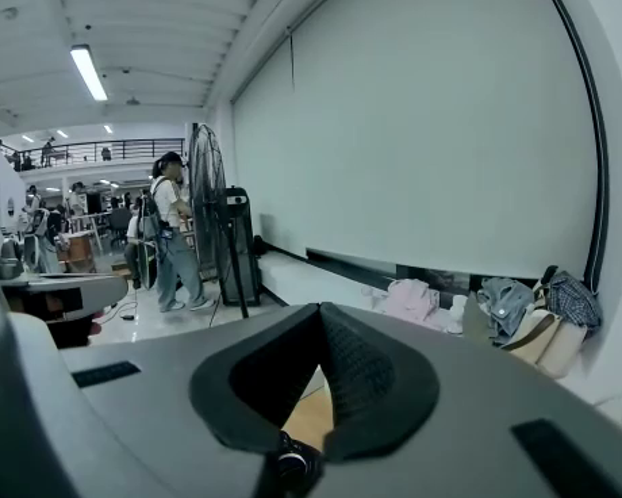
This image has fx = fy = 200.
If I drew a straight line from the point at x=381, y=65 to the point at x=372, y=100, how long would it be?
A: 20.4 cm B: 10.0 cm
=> A
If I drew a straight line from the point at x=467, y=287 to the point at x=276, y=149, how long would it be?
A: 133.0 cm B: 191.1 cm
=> B
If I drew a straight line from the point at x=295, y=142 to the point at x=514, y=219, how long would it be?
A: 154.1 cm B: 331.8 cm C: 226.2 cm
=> A
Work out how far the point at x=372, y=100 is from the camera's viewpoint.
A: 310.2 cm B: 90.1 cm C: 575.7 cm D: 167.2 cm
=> B
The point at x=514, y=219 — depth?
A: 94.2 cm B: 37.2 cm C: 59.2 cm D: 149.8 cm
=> C
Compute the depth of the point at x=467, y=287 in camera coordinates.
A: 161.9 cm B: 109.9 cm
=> B
